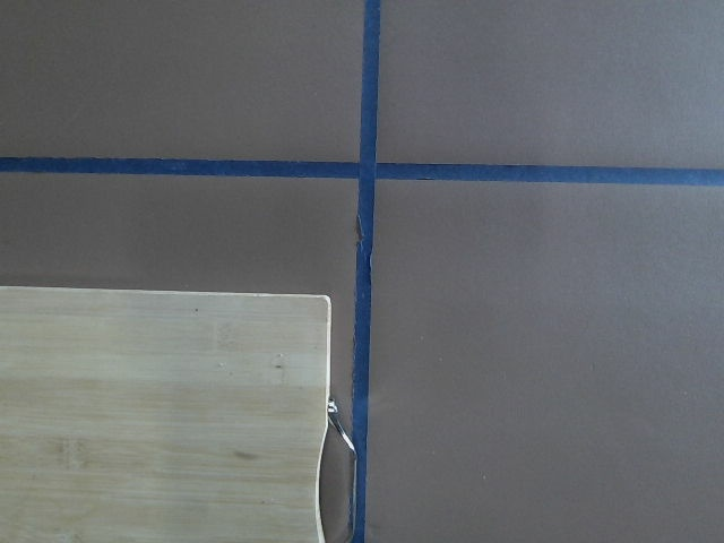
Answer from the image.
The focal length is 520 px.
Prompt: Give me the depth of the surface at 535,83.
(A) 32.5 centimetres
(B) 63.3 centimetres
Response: (A)

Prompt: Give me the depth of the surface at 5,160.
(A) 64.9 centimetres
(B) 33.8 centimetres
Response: (B)

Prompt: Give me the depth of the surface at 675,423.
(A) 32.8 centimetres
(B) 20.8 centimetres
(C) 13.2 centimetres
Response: (A)

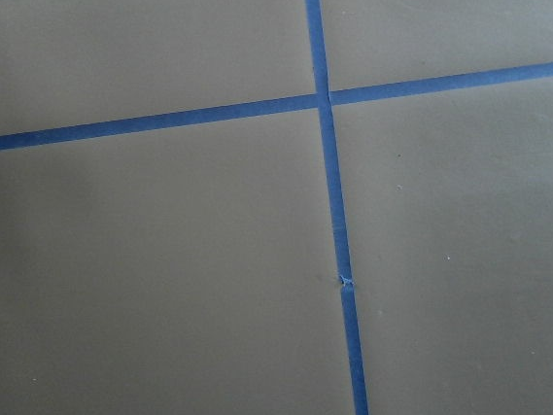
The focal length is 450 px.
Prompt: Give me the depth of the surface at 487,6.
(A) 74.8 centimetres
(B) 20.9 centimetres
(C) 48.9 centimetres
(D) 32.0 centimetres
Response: (D)

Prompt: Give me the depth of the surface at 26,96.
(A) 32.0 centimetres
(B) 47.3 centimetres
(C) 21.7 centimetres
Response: (A)

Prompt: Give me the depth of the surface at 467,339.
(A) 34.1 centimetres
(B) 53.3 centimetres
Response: (A)

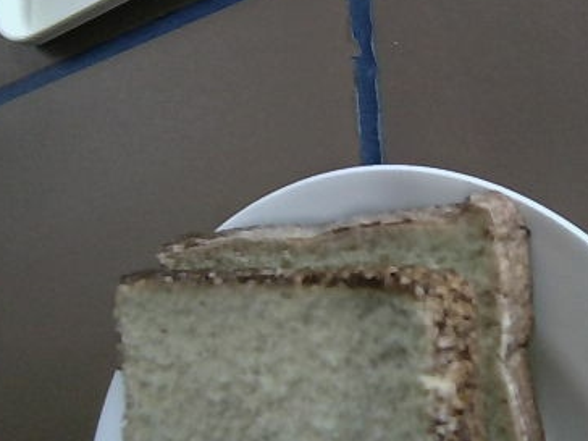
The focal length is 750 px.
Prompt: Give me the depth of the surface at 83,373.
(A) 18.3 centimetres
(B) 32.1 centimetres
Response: (B)

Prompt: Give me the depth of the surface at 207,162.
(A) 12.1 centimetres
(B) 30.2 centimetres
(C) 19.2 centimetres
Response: (B)

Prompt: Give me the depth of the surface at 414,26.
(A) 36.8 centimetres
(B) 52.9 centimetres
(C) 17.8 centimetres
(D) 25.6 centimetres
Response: (D)

